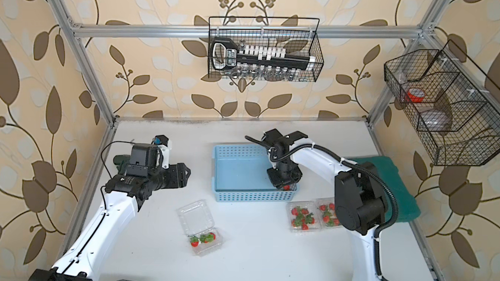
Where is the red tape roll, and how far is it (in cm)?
(414, 95), 82.9 cm
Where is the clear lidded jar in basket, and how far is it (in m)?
(427, 120), 0.736 m
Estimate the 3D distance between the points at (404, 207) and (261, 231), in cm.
48.3
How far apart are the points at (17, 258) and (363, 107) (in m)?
1.366
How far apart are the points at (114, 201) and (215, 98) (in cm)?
74.9
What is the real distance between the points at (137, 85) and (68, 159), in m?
0.393
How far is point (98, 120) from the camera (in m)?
1.209
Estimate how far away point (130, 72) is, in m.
1.097
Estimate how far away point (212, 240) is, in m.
0.876
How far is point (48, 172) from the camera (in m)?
0.889
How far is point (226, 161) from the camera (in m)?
1.084
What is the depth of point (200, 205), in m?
0.953
